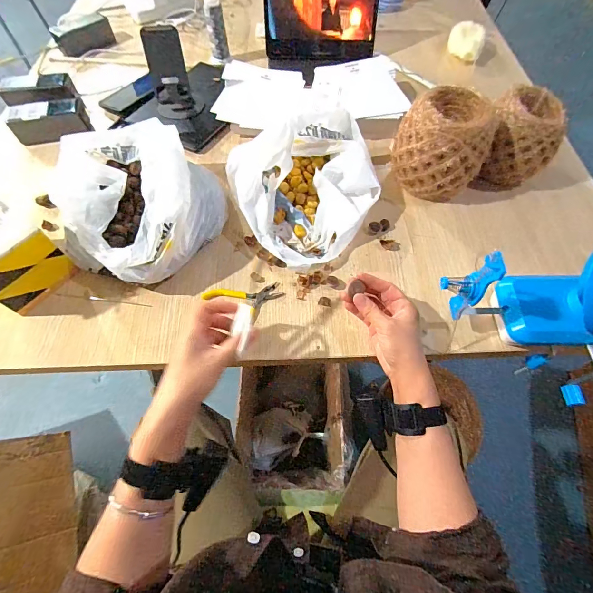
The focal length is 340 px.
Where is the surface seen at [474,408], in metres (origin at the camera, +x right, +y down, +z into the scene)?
(0.543, 0.344, 1.011)

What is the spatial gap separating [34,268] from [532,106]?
82.4cm

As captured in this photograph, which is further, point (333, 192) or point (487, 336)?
point (333, 192)

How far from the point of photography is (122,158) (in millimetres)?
601

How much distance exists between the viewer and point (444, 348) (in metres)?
0.472

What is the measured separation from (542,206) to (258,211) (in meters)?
0.525

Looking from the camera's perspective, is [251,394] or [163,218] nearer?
[163,218]

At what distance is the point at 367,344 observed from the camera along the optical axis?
47.8 centimetres

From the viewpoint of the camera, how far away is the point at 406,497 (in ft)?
1.260

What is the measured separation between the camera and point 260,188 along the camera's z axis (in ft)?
1.814

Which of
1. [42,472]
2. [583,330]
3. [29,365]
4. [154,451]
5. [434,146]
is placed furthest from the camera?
[42,472]

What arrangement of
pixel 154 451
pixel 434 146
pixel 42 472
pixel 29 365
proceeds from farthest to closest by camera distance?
pixel 42 472
pixel 434 146
pixel 29 365
pixel 154 451

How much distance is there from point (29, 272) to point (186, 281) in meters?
0.206

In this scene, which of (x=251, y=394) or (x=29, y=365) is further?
(x=251, y=394)

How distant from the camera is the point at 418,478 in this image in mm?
375

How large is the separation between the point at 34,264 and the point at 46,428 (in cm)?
93.7

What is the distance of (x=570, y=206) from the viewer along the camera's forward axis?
61.8 centimetres

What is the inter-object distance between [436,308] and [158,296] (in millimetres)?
422

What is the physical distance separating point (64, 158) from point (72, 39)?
559 millimetres

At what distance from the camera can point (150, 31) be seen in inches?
24.56

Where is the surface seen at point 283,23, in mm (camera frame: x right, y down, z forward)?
(-31, -651, 823)

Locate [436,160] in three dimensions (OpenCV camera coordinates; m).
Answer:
(0.225, -0.217, 0.544)

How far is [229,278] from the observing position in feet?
1.754
